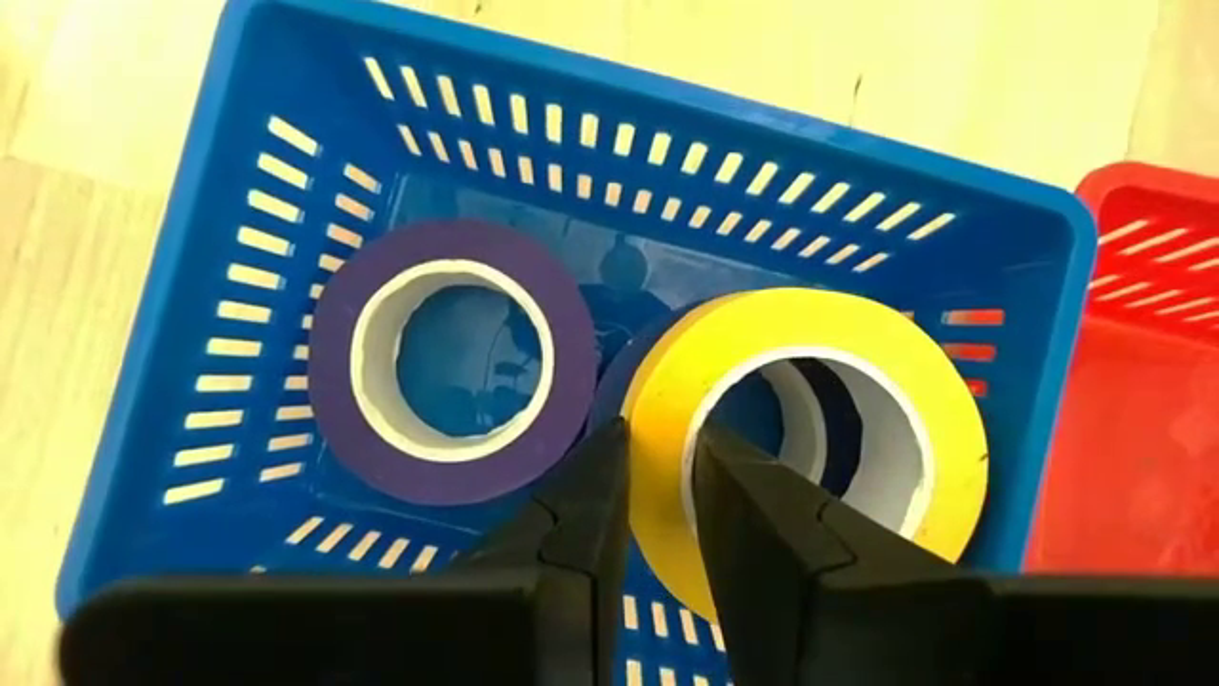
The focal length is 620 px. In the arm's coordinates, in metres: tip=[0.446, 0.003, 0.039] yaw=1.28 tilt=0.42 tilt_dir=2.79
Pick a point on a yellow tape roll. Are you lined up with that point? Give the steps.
Yellow tape roll: pixel (810, 458)
Where the gripper would land: (665, 449)
Error right in the image ~ 0.034 m
Error up in the image ~ -0.005 m
Image right, in the arm's axes = (cos(yaw), sin(yaw)) = (cos(1.28), sin(1.28)) = (0.287, 0.958)
Image up, in the arm's axes = (-sin(yaw), cos(yaw)) = (-0.958, 0.287)
Move = error right * image right + error up * image up = 0.034 * (0.287, 0.958) + (-0.005) * (-0.958, 0.287) = (0.015, 0.031) m
Target = tip + move = (0.446, 0.003) + (0.015, 0.031) = (0.461, 0.034) m
Distance to move = sqrt(0.015**2 + 0.031**2) = 0.034 m
Lined up (within 0.02 m)? 0.034 >= 0.02, so no
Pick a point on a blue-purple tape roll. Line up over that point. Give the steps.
Blue-purple tape roll: pixel (448, 363)
Where the gripper would land: (665, 449)
Error right in the image ~ -0.049 m
Error up in the image ~ 0.016 m
Image right, in the arm's axes = (cos(yaw), sin(yaw)) = (cos(1.28), sin(1.28)) = (0.287, 0.958)
Image up, in the arm's axes = (-sin(yaw), cos(yaw)) = (-0.958, 0.287)
Move = error right * image right + error up * image up = -0.049 * (0.287, 0.958) + 0.016 * (-0.958, 0.287) = (-0.029, -0.042) m
Target = tip + move = (0.446, 0.003) + (-0.029, -0.042) = (0.417, -0.039) m
Distance to move = sqrt((-0.029)**2 + (-0.042)**2) = 0.051 m
Already lined up (within 0.02 m)? 0.051 >= 0.02, so no
